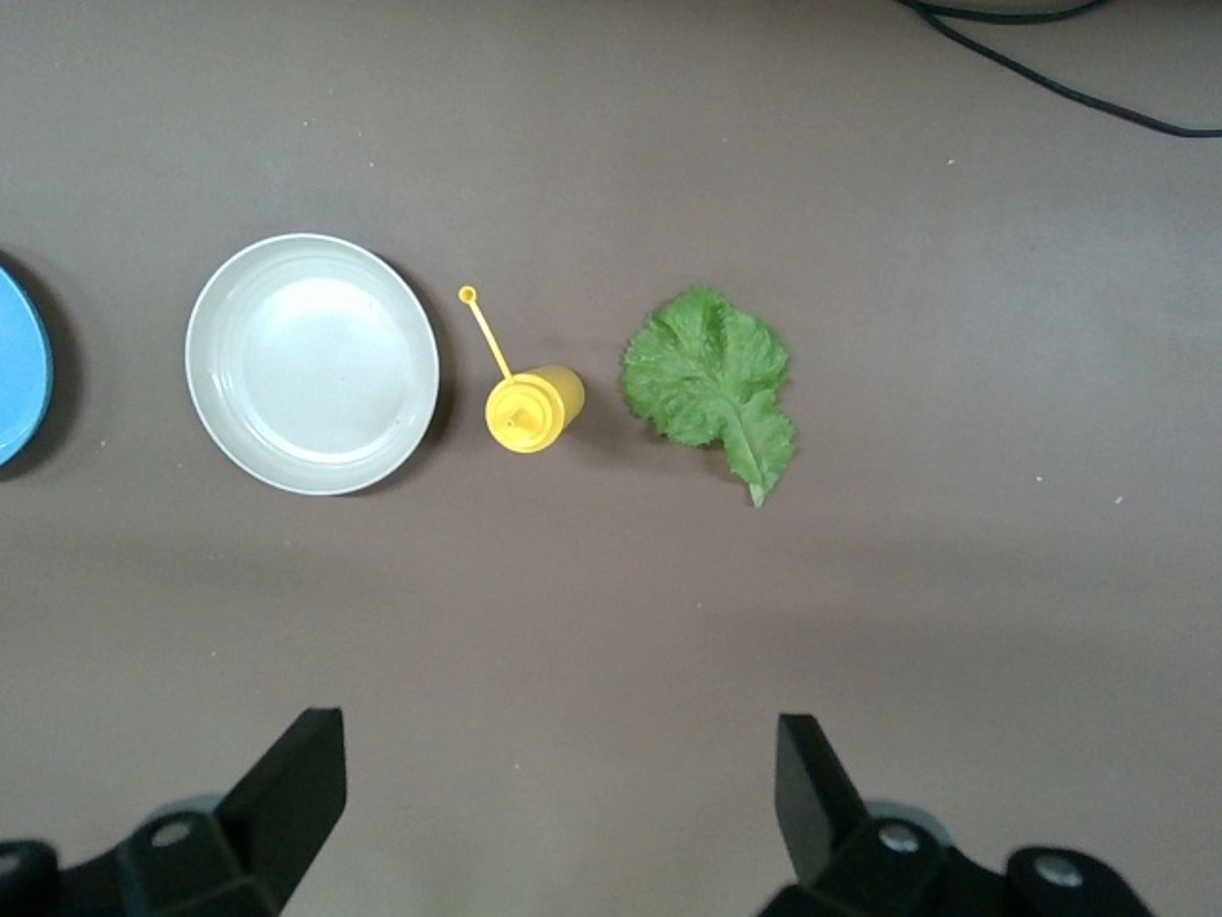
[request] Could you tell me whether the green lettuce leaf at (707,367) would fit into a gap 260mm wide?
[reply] yes
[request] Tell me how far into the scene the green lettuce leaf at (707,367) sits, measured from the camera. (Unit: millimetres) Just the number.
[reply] 560
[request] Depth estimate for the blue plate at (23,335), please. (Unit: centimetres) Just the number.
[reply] 57.9
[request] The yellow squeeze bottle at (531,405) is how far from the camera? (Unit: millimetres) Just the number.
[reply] 432
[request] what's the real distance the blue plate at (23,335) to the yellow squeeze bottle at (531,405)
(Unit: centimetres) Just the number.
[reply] 44.9
